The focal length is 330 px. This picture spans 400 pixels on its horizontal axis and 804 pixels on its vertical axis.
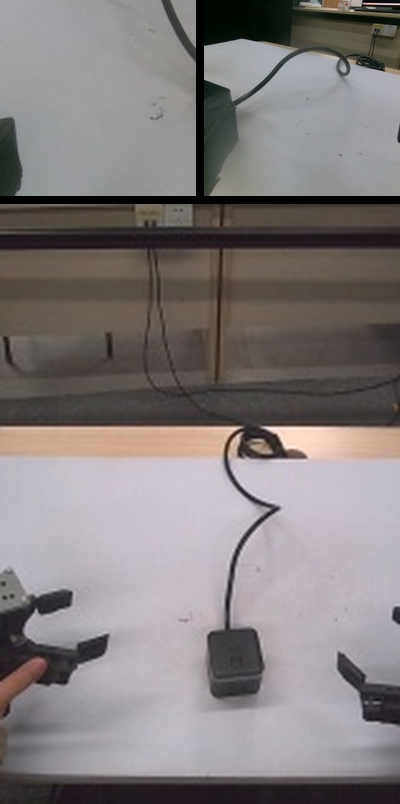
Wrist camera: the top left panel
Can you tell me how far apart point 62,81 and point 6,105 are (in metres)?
0.048

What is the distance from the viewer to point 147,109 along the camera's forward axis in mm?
242

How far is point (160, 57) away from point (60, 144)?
0.141 meters

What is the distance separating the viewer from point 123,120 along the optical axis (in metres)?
0.230

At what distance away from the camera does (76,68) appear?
270 mm

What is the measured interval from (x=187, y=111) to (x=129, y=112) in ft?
0.156

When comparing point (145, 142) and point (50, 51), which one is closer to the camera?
point (145, 142)

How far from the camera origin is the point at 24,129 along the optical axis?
0.212m

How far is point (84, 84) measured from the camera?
255 millimetres

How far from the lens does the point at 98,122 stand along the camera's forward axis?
22.5 cm

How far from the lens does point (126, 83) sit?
0.263m

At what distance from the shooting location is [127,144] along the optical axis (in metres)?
0.213

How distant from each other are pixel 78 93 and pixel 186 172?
9.7cm

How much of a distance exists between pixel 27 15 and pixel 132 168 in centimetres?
19.6

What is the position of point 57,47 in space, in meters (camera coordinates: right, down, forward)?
(-0.034, -0.044, 0.289)

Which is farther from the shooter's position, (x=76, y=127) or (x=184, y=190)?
(x=76, y=127)

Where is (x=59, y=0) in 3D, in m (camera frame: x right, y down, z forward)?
(-0.041, -0.104, 0.357)

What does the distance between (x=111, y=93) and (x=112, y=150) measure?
0.057 meters

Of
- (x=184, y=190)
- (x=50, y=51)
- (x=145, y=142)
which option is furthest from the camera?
(x=50, y=51)

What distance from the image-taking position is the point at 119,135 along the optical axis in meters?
0.218

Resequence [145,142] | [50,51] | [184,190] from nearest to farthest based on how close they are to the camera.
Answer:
[184,190]
[145,142]
[50,51]

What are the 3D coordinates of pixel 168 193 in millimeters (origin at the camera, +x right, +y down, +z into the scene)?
(42, 56, 187)

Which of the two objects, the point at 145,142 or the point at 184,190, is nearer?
the point at 184,190
